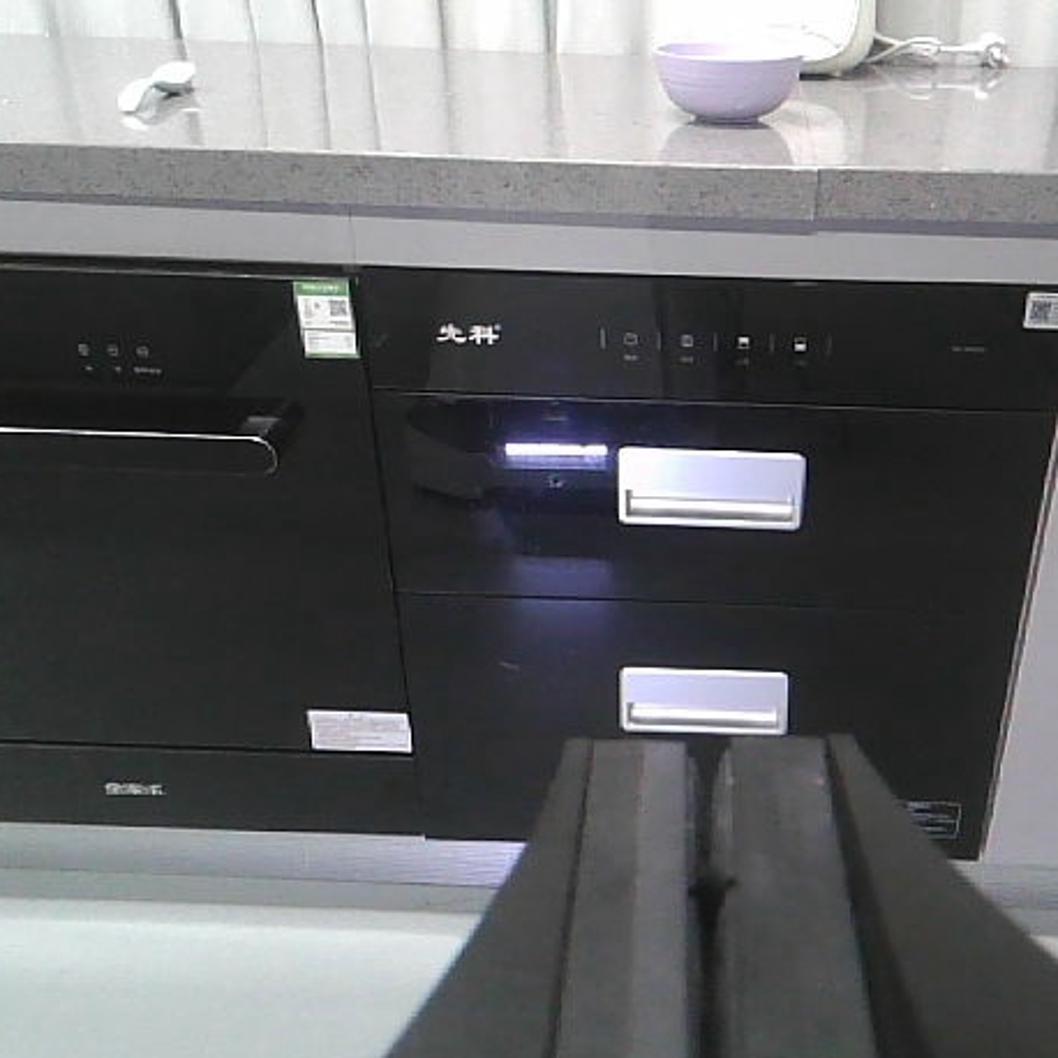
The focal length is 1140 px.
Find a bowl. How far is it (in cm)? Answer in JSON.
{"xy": [719, 82], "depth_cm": 96.8}
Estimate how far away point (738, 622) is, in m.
1.080
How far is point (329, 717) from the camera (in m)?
1.141
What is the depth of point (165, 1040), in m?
1.137
